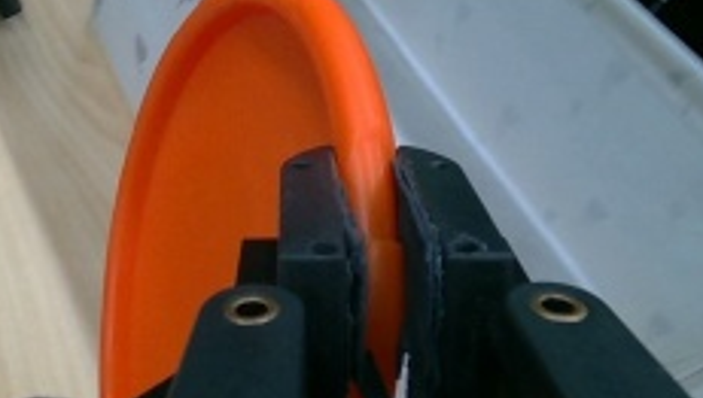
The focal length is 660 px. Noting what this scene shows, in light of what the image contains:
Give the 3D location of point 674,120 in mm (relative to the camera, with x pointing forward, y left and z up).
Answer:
(449, -214, 53)

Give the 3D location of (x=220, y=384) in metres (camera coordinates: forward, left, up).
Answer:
(0.061, 0.012, -0.017)

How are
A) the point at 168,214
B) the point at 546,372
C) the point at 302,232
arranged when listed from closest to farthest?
the point at 546,372 < the point at 302,232 < the point at 168,214

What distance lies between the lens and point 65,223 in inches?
16.37

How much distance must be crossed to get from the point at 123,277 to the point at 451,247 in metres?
0.197

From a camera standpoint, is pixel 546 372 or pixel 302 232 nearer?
pixel 546 372

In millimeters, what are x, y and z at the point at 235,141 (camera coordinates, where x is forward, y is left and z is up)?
(202, 36, 18)

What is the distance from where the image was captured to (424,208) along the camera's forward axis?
88mm

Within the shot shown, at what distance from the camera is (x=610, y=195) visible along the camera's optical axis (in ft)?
1.658

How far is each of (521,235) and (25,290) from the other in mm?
367

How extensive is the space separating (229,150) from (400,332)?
4.98 inches

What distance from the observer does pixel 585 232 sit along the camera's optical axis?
530 millimetres

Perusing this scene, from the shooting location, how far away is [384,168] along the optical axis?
10.5 cm

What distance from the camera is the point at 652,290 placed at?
0.499 m

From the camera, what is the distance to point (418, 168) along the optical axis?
0.102m

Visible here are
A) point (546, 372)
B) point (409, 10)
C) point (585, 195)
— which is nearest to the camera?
point (546, 372)

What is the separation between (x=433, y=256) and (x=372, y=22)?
1.902 ft

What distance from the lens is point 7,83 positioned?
1.506ft

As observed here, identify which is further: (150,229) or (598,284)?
(598,284)

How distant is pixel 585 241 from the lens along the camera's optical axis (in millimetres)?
532

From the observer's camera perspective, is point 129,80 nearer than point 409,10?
Yes

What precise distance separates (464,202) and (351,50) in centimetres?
5.0

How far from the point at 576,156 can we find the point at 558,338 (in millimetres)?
475
